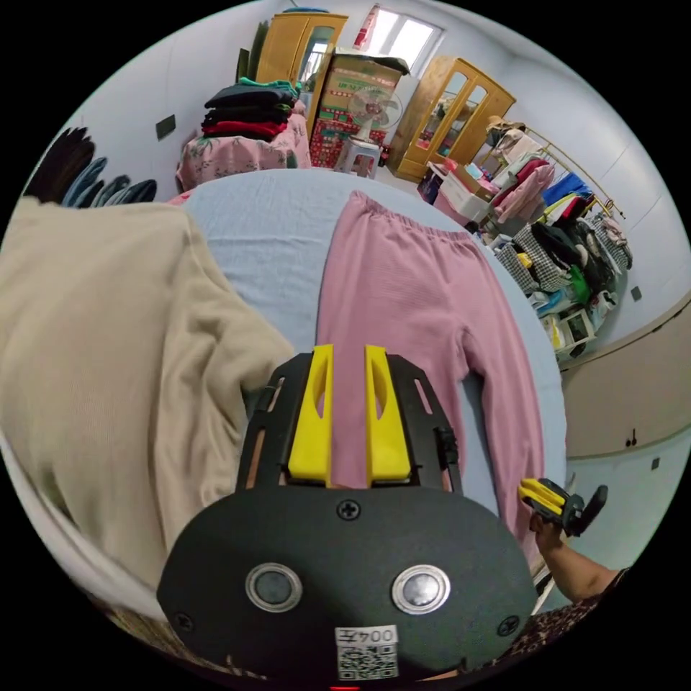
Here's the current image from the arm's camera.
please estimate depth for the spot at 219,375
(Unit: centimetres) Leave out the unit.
18.6
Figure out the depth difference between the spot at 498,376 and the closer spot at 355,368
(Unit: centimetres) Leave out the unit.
5.8
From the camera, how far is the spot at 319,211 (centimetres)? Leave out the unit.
36.5
